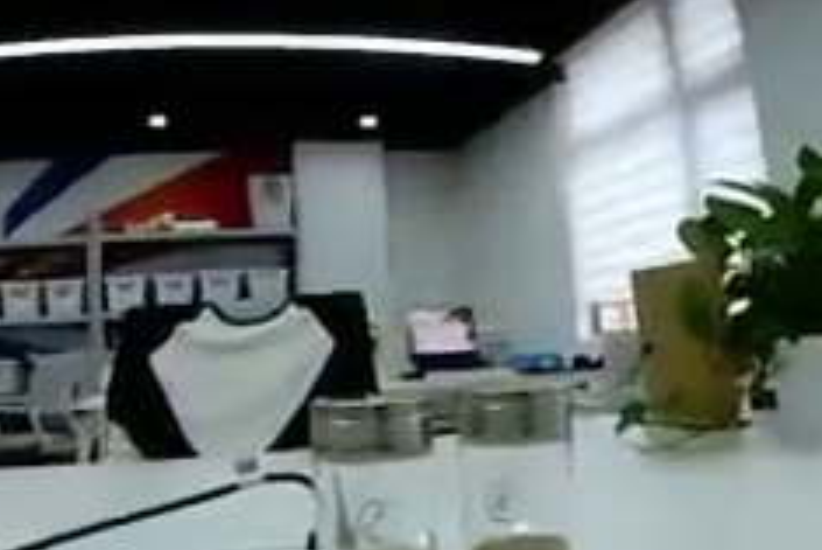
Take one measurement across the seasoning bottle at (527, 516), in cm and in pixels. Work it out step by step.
Real span ≈ 5.0 cm
Endpoints: (463, 516), (568, 516)
Span in pixels = 568 - 463 = 105 px
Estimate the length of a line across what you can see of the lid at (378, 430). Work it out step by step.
Real span ≈ 4.9 cm
Endpoints: (313, 430), (428, 430)
Span in pixels = 428 - 313 = 115 px
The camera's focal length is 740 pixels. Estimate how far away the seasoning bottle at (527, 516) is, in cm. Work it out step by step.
Depth = focal length × real span / span in pixels = 740 × 5.0 / 105 = 35.2 cm
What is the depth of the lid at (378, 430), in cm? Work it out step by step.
Depth = focal length × real span / span in pixels = 740 × 4.9 / 115 = 31.5 cm
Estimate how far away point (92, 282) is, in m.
4.826
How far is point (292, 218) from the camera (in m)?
5.309
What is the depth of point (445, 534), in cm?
55.1
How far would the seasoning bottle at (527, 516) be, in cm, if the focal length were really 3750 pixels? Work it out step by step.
Depth = focal length × real span / span in pixels = 3750 × 5.0 / 105 = 178.6 cm
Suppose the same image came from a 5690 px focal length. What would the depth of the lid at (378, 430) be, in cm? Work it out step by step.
Depth = focal length × real span / span in pixels = 5690 × 4.9 / 115 = 242.4 cm
